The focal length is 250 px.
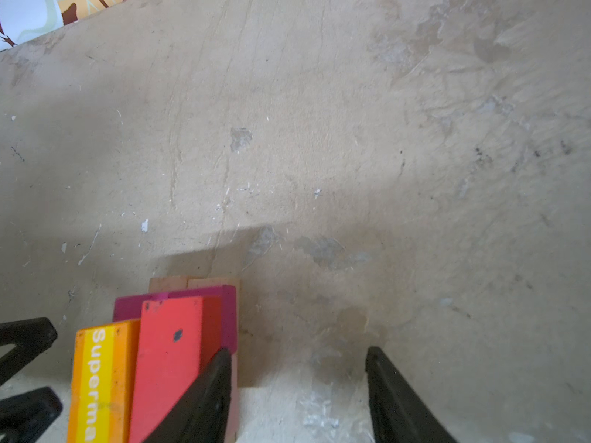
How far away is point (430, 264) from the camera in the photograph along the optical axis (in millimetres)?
121

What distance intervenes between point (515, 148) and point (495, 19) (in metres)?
0.079

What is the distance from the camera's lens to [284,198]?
15.0cm

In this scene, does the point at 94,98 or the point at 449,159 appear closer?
the point at 449,159

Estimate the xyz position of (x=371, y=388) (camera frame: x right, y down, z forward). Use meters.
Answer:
(0.027, 0.056, 0.090)

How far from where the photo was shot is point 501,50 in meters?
0.138

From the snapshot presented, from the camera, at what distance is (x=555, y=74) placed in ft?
0.419

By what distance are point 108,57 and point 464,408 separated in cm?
34.9

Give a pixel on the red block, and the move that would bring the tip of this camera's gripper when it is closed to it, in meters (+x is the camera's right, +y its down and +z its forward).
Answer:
[170, 356], offset (-0.048, -0.001, 0.002)

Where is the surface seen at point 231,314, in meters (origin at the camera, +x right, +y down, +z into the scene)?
(-0.030, 0.041, 0.119)

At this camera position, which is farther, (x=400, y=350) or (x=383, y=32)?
(x=383, y=32)

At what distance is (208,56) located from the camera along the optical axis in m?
0.197

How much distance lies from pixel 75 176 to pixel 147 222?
0.290 feet

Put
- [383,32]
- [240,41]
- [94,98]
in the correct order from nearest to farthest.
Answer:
[383,32], [240,41], [94,98]

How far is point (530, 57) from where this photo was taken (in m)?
0.133

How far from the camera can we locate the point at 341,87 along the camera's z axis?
159 millimetres

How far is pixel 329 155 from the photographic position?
0.149 meters

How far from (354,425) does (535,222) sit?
0.396ft
